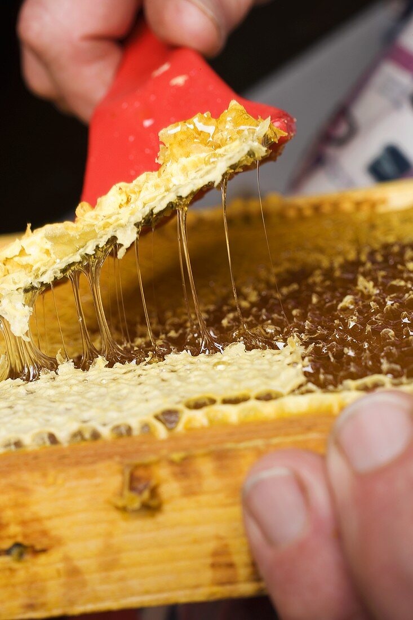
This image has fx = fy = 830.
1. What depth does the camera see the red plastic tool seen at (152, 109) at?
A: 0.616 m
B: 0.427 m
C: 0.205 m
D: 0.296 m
C
